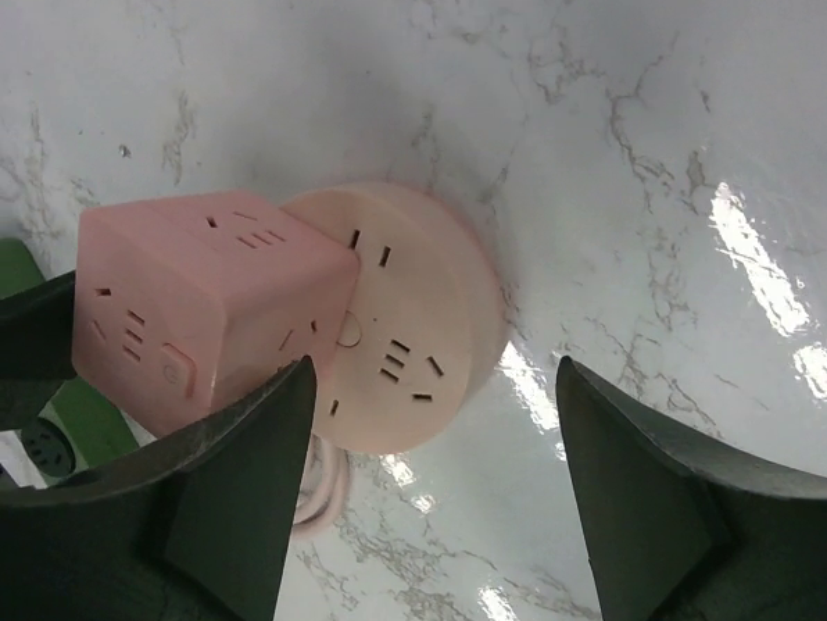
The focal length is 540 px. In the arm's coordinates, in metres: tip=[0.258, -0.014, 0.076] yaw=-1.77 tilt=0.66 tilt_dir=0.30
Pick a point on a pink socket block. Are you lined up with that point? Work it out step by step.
Pink socket block: at (208, 289)
Going straight down, the gripper lands at: (466, 336)
Gap right in the picture ≈ -0.049 m
Gap up in the picture ≈ 0.026 m
Picture right, in the arm's axes = (cos(yaw), sin(yaw)) = (cos(-1.77), sin(-1.77)) = (-0.198, -0.980)
Picture up, in the arm's axes = (-sin(yaw), cos(yaw)) = (0.980, -0.198)
Move = gap right · picture right + gap up · picture up = -0.049 · (-0.198, -0.980) + 0.026 · (0.980, -0.198) = (0.035, 0.043) m
Target = tip + move = (0.258, -0.014) + (0.035, 0.043) = (0.293, 0.029) m
Length of the move = √(0.035² + 0.043²) = 0.055 m
Lined up (within 0.02 m)? 0.055 ≥ 0.02, so no
